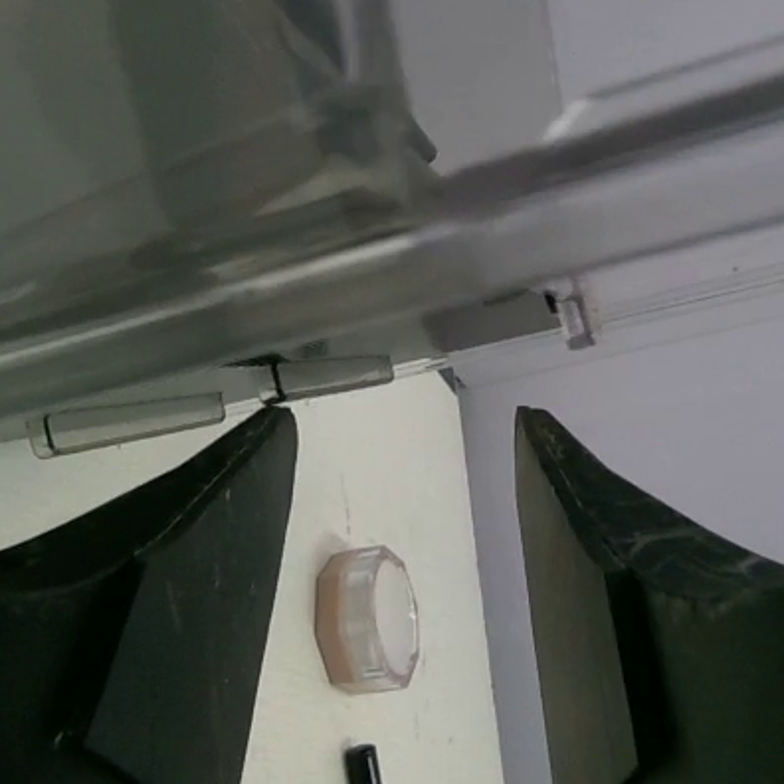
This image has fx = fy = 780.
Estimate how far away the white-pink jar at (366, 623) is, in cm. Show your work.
Actual size ≈ 6.5 cm
Edge pixels: (360, 549), (372, 691)
Size in the image = √((372 − 360)² + (691 − 549)²) = 143 px
Depth = focal length × actual size ÷ size in the image = 780 × 6.5 ÷ 143 = 35.5 cm
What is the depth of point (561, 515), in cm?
9.1
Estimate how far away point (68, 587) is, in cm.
6.1
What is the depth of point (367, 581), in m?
0.366
